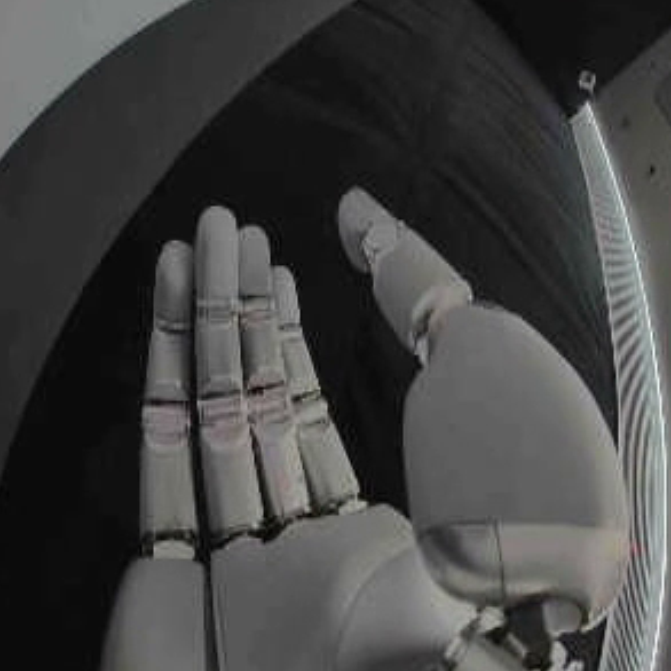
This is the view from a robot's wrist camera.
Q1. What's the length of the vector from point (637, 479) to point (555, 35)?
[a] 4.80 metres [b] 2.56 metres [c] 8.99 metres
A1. b

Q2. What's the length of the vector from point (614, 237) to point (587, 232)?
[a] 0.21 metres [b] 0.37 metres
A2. a

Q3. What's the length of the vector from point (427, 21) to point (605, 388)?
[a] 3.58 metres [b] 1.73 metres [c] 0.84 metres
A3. b

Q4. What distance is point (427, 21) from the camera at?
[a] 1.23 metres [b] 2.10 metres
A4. a

